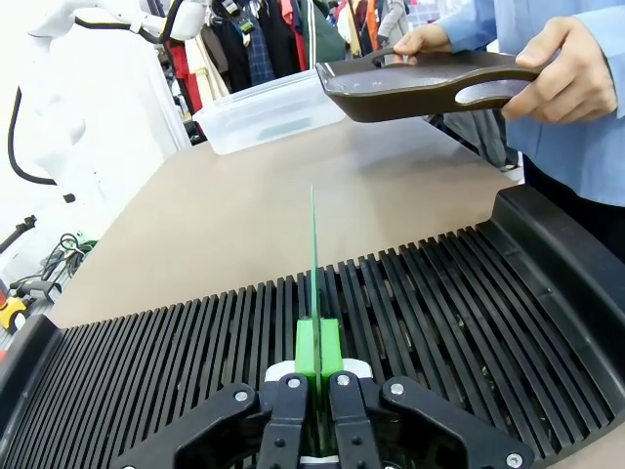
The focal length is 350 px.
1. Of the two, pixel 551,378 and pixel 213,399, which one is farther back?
pixel 551,378
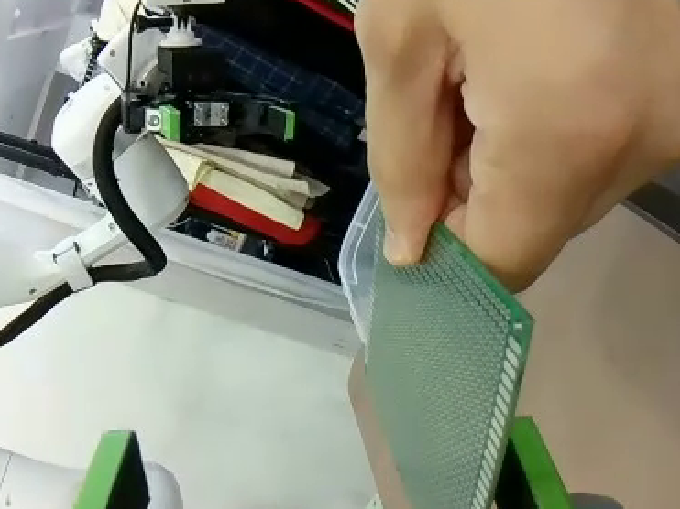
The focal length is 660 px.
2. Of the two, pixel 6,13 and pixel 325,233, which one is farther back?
pixel 6,13
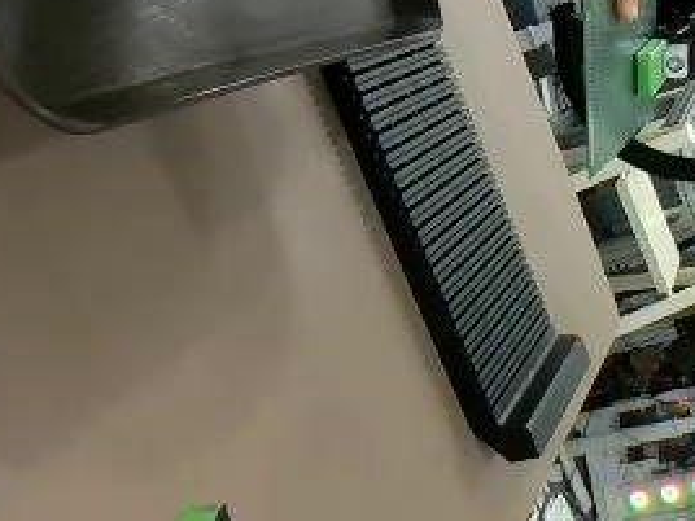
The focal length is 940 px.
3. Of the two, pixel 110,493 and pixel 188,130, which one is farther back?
pixel 188,130
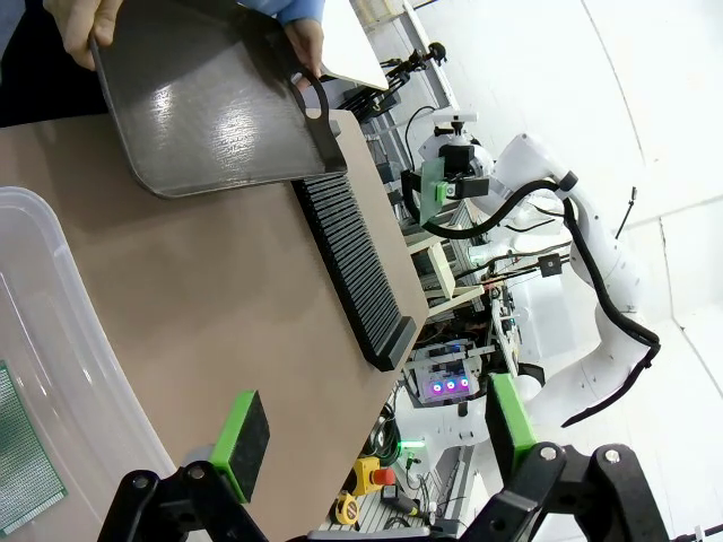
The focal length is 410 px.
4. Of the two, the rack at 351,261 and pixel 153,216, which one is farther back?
rack at 351,261
